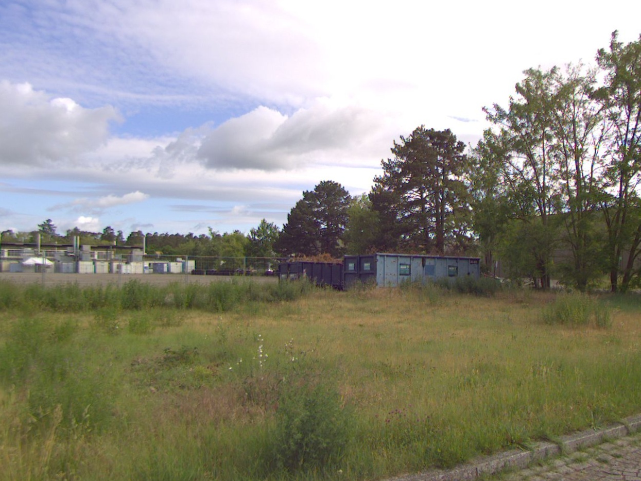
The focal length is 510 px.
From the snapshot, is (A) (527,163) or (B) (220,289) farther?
(A) (527,163)

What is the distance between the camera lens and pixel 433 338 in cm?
941

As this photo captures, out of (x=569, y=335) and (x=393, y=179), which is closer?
(x=569, y=335)

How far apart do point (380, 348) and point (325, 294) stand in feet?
26.7

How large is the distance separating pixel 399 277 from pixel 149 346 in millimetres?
14089

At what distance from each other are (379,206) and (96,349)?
61170mm

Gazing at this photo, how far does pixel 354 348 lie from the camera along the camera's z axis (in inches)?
350

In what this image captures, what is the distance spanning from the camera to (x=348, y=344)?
9.30m

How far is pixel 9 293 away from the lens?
46.9 ft

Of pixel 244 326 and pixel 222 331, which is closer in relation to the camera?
pixel 222 331

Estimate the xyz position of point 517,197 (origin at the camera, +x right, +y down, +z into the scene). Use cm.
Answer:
(820, -173, 2076)

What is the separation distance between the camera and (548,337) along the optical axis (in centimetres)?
972

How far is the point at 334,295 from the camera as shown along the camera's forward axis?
18092 mm

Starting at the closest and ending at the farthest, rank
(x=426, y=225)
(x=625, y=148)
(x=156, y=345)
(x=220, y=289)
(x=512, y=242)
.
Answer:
(x=156, y=345), (x=220, y=289), (x=625, y=148), (x=512, y=242), (x=426, y=225)

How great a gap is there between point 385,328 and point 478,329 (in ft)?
6.77

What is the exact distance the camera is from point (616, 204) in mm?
19260

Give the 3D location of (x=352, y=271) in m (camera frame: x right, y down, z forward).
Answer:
(1.48, 1.33, 22.57)

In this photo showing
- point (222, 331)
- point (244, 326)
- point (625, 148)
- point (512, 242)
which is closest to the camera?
point (222, 331)

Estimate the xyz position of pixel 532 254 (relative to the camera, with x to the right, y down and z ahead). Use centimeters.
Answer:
(995, 62, 2323)

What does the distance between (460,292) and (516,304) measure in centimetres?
413

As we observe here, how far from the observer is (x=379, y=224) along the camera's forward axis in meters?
60.1

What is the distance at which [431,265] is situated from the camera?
23.1 metres

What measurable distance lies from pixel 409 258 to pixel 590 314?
10678mm
